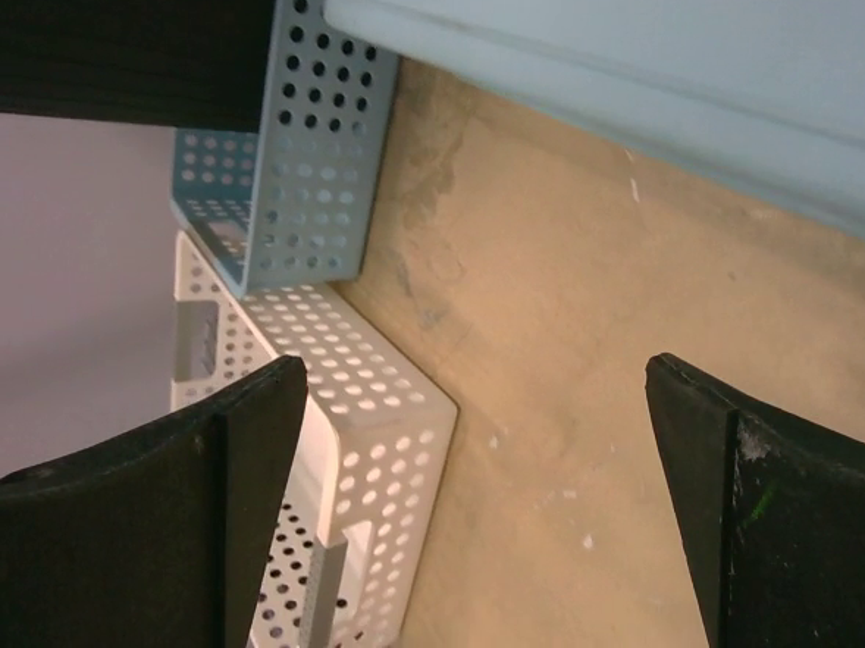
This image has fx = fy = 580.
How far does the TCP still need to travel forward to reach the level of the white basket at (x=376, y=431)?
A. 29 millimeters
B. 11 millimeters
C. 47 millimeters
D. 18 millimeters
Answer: C.
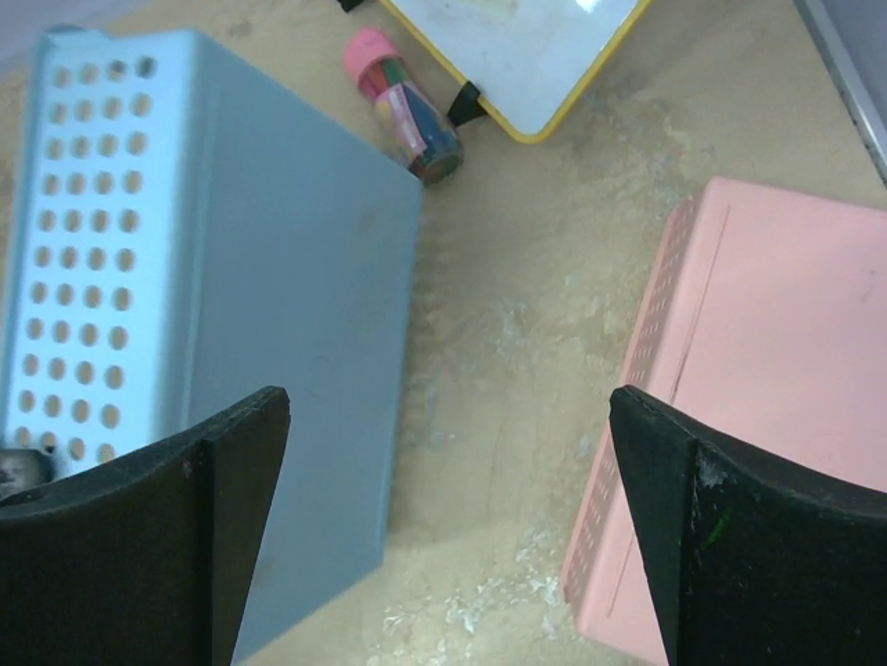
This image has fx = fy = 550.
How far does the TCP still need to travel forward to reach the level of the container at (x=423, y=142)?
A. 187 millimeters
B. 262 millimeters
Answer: B.
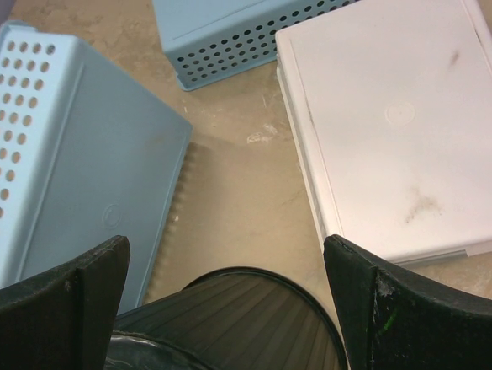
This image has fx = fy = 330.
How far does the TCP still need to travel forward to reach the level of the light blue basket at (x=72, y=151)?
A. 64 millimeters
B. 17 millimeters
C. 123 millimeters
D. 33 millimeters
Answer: C.
